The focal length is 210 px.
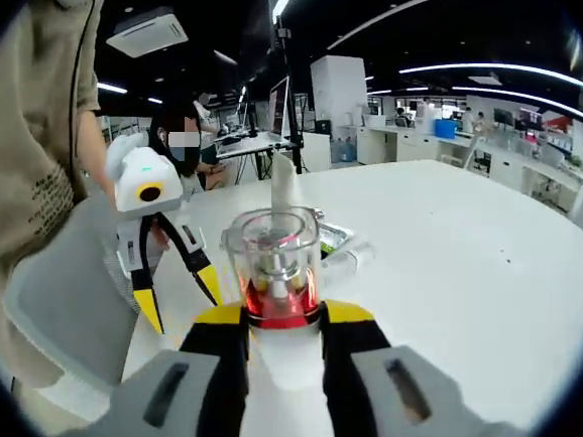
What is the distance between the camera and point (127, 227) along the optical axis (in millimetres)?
183

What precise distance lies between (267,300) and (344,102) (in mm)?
4782

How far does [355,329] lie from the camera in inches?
3.17

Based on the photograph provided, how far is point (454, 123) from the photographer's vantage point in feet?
6.40

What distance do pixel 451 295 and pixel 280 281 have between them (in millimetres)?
265

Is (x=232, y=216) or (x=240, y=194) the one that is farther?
(x=240, y=194)

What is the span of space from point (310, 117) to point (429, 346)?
5.32 meters

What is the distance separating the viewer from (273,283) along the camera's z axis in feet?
0.28

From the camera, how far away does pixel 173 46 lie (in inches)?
86.98

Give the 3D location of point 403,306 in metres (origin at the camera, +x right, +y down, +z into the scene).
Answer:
(0.139, 0.110, 0.219)

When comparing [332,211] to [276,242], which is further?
[332,211]

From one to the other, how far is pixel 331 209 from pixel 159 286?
395mm

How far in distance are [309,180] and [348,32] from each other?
3938mm

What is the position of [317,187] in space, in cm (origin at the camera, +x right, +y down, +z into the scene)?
(7.9, -9.4, 64.3)

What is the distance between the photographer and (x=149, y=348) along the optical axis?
17.6 centimetres

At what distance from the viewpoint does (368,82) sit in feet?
15.25

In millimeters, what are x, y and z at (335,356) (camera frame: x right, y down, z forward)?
(17, 54, 68)

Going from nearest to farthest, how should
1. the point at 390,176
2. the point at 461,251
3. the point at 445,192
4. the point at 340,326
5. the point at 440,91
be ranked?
the point at 340,326 < the point at 461,251 < the point at 445,192 < the point at 390,176 < the point at 440,91

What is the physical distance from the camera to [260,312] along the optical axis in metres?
0.09

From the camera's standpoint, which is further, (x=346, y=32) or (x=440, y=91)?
(x=440, y=91)

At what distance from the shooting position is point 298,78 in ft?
15.17

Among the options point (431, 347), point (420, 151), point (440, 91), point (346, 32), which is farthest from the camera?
point (440, 91)

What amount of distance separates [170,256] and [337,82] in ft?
15.61
